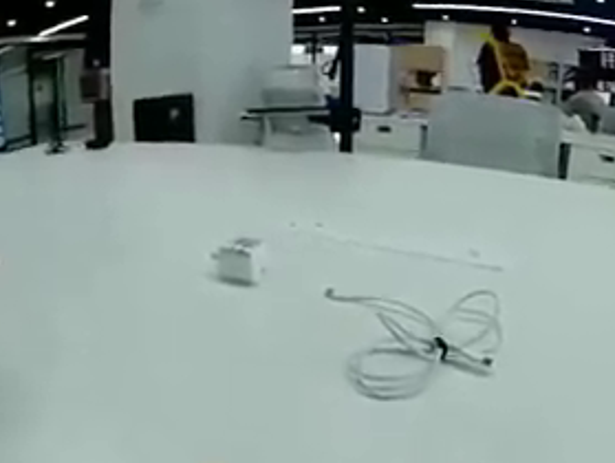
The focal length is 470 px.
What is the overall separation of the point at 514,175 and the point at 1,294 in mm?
967

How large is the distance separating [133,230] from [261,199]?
0.707ft

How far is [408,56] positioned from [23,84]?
5.349 metres

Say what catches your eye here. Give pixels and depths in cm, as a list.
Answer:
- small white charger adapter (239, 259): 42.0 cm

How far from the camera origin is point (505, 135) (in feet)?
4.678

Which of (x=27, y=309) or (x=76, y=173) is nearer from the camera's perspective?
(x=27, y=309)

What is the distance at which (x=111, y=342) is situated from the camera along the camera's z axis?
32.6 cm

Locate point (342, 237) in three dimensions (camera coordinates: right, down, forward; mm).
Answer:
(42, 7, 555)

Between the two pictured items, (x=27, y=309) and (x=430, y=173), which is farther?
(x=430, y=173)

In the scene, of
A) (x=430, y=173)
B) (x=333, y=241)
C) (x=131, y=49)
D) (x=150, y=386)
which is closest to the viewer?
(x=150, y=386)

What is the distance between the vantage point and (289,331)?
13.58 inches

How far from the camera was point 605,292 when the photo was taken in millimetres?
394

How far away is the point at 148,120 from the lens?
288.7 cm

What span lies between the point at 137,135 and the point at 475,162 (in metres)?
2.275

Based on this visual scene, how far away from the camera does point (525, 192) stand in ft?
2.613

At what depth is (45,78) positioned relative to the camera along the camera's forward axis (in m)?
5.575

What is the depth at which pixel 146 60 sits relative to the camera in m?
2.937

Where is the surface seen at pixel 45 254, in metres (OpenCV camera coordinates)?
(-0.322, 0.024, 0.507)
